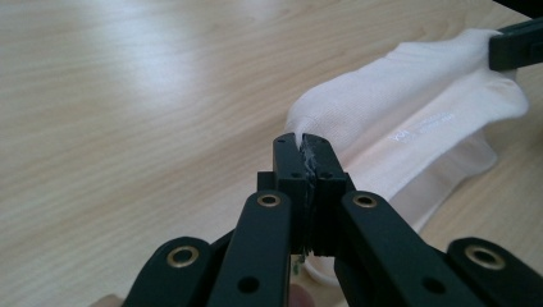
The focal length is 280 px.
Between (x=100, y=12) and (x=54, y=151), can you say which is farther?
(x=100, y=12)

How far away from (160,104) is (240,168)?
8.0 centimetres

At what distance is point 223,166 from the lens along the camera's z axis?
0.175 meters

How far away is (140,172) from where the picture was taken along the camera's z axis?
165 mm

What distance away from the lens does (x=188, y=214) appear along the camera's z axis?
15.3 centimetres

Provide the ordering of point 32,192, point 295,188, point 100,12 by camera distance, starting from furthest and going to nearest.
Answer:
point 100,12, point 32,192, point 295,188

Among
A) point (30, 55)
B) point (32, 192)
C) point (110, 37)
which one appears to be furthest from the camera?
point (110, 37)

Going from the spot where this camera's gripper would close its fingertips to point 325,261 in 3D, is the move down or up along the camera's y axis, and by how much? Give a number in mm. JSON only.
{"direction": "down", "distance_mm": 45}

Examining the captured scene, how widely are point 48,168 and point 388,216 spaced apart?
0.183 meters

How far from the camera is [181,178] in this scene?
166 millimetres

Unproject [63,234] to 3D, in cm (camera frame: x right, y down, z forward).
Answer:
(-10.4, 4.1, 13.8)

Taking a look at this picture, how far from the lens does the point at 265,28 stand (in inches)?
11.28

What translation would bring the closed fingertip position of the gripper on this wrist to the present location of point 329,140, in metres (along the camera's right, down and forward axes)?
(0.016, -0.013, 0.009)

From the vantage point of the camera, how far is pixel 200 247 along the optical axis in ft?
0.202

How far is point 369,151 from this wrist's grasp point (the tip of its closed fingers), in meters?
0.043

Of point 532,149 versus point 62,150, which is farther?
point 532,149

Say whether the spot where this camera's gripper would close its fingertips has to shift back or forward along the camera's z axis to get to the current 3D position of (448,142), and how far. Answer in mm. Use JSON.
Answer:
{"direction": "forward", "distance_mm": 18}

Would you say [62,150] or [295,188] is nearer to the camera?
[295,188]

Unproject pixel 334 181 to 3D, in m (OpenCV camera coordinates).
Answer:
(0.018, 0.008, 0.081)

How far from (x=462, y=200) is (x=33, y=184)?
0.260m

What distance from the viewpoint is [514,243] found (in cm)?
16.7

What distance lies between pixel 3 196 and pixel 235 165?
123 mm

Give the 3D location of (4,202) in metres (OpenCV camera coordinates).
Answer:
(-0.139, 0.026, 0.144)

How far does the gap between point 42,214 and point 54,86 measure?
0.105 meters

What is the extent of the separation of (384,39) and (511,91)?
16.4 centimetres

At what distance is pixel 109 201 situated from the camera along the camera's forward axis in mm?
152

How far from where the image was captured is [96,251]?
0.135 m
